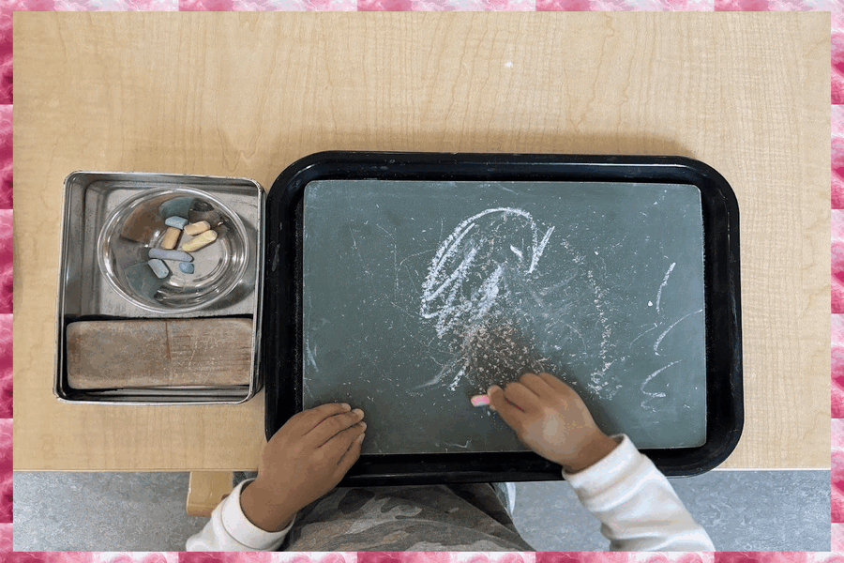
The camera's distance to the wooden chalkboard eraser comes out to 17.7 inches.
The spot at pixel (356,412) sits 17.8 inches from the camera.
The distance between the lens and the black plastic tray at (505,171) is 18.7 inches.
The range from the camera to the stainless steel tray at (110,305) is 18.5 inches.
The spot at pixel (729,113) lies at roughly 19.4 inches from the camera.
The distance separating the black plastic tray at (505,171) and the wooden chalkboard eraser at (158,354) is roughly 12.1 inches.
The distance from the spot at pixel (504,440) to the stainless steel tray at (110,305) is 13.1 inches.
